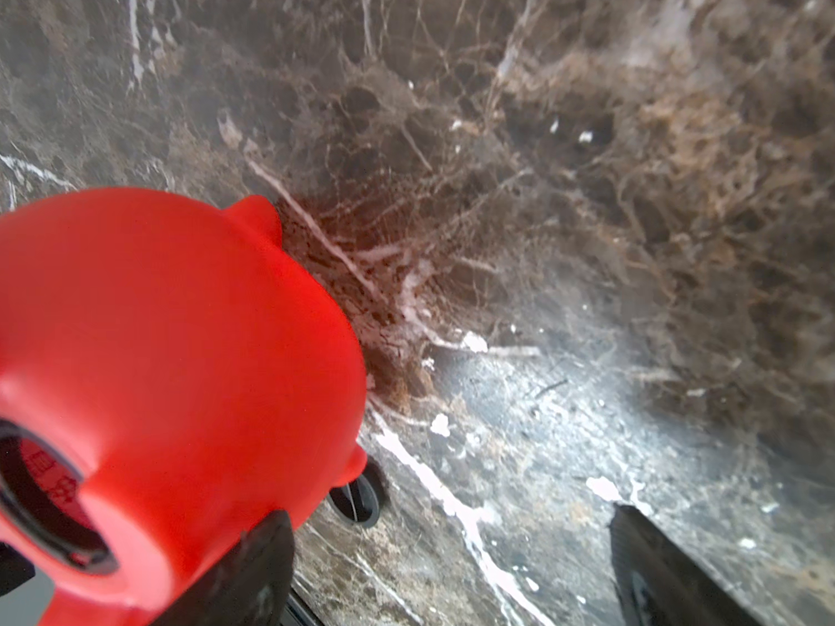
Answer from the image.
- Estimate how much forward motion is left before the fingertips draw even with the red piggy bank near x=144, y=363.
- The red piggy bank near x=144, y=363: 0.8 centimeters.
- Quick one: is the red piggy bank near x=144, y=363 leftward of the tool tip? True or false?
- true
